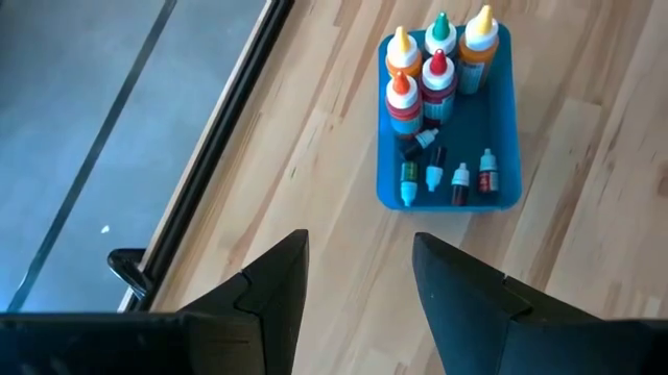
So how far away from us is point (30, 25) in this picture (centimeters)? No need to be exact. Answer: around 198 centimeters
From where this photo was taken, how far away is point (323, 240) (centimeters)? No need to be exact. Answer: around 39 centimeters
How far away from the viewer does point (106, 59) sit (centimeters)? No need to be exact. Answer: around 176 centimeters
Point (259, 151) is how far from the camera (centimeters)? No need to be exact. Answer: around 44 centimeters
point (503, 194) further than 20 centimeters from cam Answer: yes
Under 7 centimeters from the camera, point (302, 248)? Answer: no
